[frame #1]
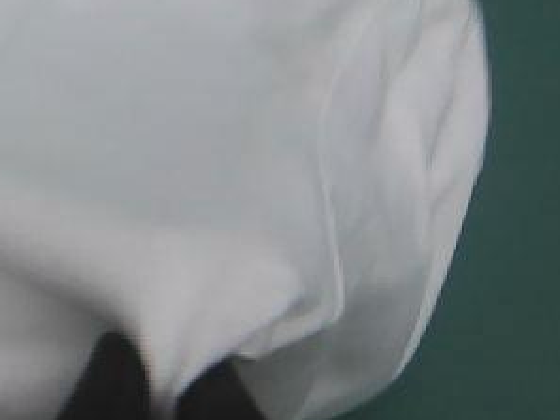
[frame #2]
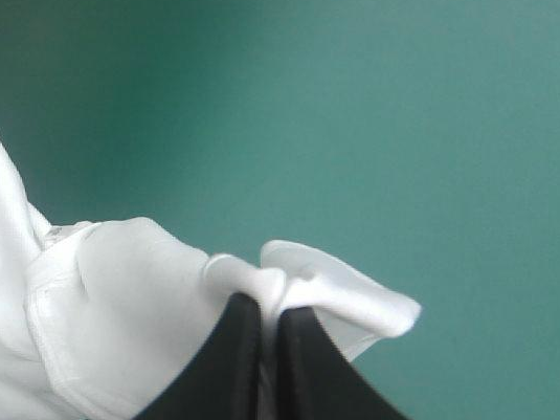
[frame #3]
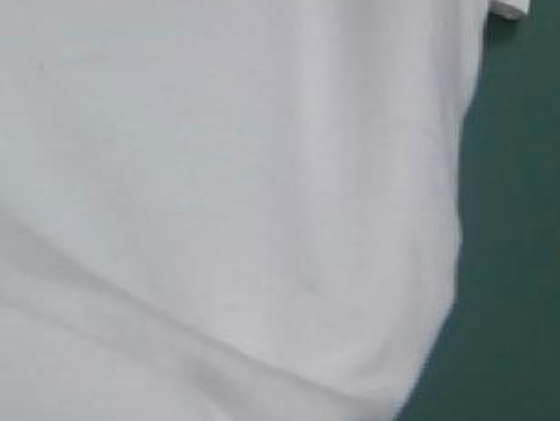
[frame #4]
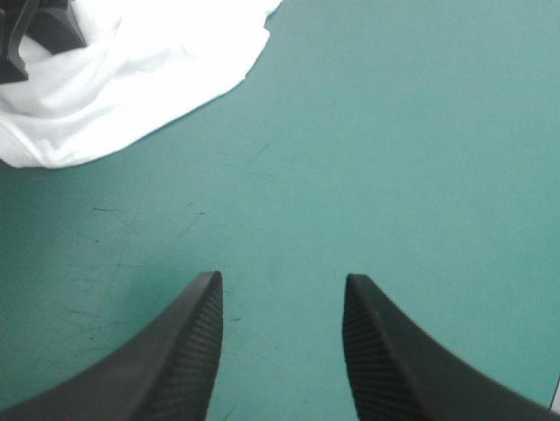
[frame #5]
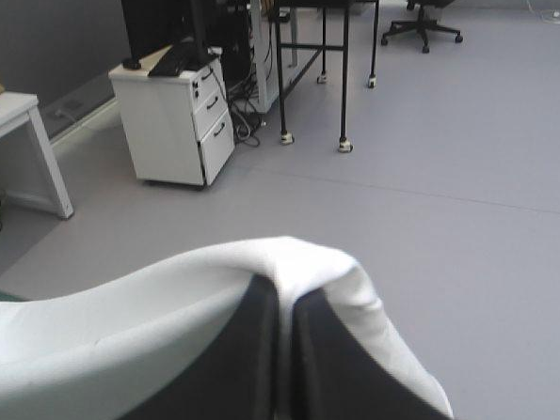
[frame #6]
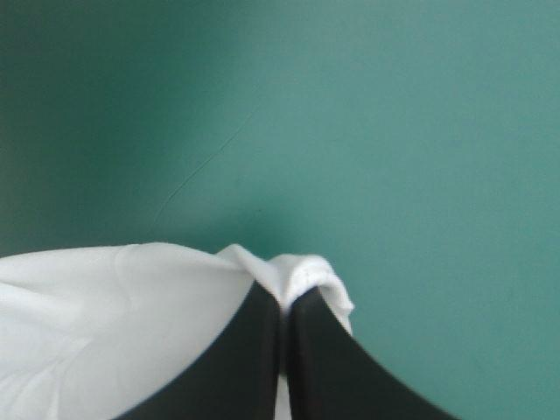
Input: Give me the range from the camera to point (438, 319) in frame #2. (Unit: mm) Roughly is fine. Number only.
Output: 401
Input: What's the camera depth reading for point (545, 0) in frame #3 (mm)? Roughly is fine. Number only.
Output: 442
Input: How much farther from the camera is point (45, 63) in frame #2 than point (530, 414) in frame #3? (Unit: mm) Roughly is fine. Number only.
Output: 75
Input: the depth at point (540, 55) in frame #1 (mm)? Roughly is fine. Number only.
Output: 333
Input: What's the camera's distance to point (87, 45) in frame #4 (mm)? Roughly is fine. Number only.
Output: 350
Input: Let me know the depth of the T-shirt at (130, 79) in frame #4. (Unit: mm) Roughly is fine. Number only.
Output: 362
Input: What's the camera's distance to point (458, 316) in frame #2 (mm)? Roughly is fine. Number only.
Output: 403
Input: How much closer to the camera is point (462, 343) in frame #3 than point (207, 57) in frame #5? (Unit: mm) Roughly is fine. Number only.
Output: 1856
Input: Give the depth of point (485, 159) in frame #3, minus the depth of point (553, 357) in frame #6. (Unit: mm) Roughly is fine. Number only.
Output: 151
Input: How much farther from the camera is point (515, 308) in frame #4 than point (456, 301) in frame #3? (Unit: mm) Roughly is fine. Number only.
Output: 60
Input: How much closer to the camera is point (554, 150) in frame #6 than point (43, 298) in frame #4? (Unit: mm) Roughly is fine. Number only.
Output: 64
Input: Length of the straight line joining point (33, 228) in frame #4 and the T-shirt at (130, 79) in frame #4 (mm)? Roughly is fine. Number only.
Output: 140
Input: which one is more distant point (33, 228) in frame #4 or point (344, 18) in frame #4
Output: point (344, 18) in frame #4
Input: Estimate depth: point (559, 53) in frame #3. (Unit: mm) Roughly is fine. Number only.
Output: 430
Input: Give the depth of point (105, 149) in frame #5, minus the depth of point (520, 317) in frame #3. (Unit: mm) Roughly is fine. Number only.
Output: 2513
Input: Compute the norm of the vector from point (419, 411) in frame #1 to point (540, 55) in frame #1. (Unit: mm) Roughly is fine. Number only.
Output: 127
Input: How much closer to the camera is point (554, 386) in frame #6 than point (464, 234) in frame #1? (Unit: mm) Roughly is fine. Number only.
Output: 79
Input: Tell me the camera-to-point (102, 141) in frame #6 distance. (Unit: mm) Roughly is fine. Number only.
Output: 253
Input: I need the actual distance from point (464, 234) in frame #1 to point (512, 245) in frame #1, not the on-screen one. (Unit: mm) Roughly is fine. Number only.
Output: 15
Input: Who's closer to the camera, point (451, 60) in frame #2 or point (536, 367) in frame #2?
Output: point (536, 367) in frame #2
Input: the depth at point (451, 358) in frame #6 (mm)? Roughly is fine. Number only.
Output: 249
